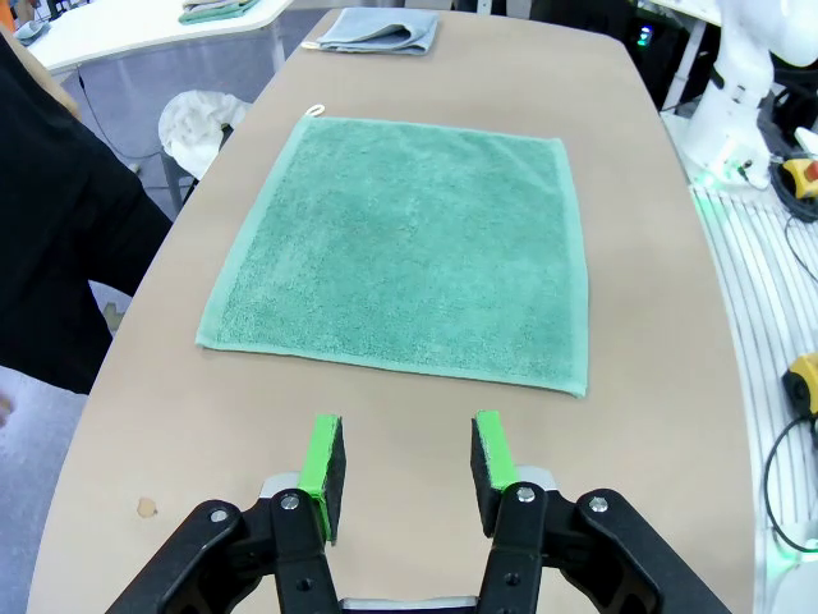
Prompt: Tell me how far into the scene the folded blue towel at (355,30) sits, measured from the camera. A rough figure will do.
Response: 0.69m

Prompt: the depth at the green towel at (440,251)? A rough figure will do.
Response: 0.44m

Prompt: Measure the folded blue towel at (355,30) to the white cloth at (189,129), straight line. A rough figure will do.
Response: 0.83m

